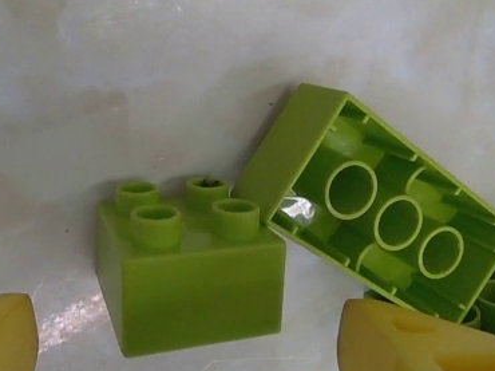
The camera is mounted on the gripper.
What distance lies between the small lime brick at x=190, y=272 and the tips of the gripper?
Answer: about 1.0 cm
